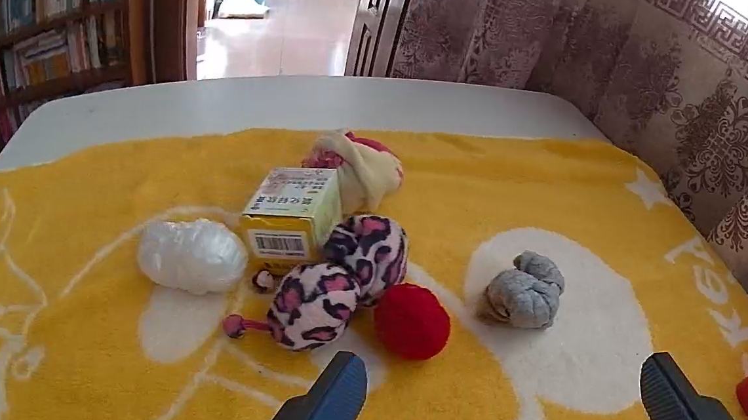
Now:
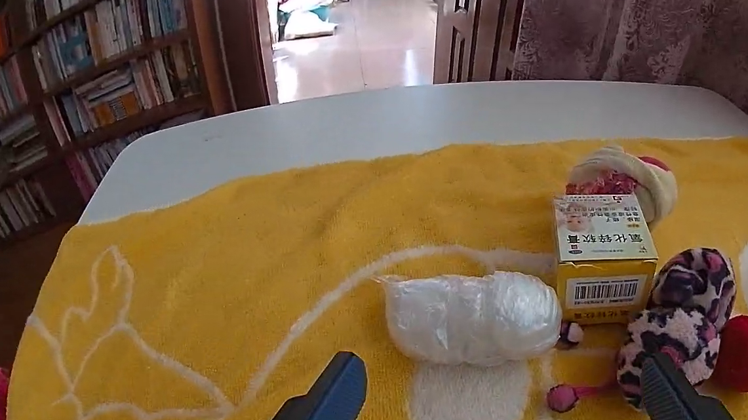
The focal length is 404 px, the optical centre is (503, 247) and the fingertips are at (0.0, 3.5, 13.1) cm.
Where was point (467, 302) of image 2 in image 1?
[175, 238]
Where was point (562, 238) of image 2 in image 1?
[255, 198]
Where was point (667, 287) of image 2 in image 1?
[327, 245]
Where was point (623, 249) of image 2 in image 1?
[289, 208]
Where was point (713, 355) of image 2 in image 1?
[338, 306]
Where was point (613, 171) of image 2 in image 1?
[325, 149]
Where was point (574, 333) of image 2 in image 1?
[263, 279]
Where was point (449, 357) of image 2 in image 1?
[164, 279]
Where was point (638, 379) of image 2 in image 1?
[271, 314]
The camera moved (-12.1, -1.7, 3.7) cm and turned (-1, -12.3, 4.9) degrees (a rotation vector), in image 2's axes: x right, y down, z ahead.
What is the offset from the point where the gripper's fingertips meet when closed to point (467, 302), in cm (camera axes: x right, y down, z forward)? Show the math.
Match in image 1: (175, 238)
Lens distortion: too large to triangulate
Depth ≈ 15.7 cm
Right of the camera = (x - centre x) × depth / focal length = (467 - 503) × 15.7 / 404 = -1.4 cm
Down from the camera = (y - centre y) × depth / focal length = (302 - 247) × 15.7 / 404 = 2.1 cm
Offset = (right, down, depth) - fingertips = (-1.4, 2.1, 15.7) - (0.0, 3.5, 13.1) = (-1.4, -1.4, 2.6) cm
Would closing now pinch that exact spot? no
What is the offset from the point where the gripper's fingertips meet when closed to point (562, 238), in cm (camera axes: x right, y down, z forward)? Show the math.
Match in image 1: (255, 198)
Lens distortion: too large to triangulate
Depth ≈ 17.7 cm
Right of the camera = (x - centre x) × depth / focal length = (562 - 503) × 17.7 / 404 = 2.6 cm
Down from the camera = (y - centre y) × depth / focal length = (238 - 247) × 17.7 / 404 = -0.4 cm
Offset = (right, down, depth) - fingertips = (2.6, -0.4, 17.7) - (0.0, 3.5, 13.1) = (2.6, -3.9, 4.6) cm
Would closing now pinch that exact spot? no
